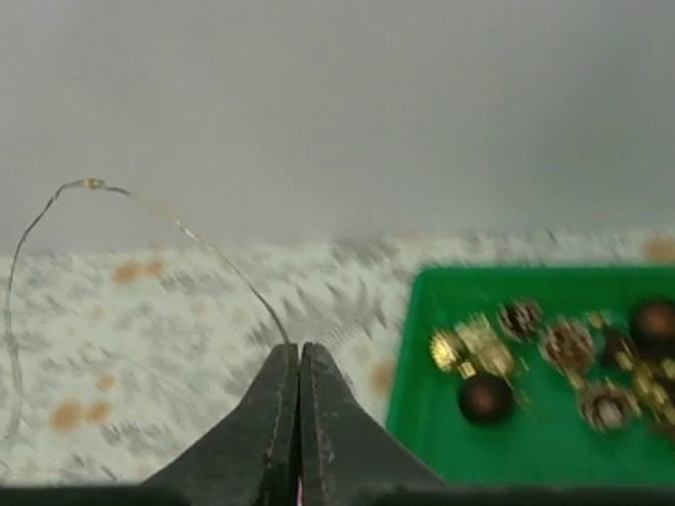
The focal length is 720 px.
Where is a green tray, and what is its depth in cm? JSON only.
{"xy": [545, 446], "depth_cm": 60.5}
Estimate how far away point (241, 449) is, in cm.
8.9
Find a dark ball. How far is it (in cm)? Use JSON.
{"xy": [484, 396], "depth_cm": 60.5}
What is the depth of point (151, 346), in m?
0.82
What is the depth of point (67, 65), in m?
0.71
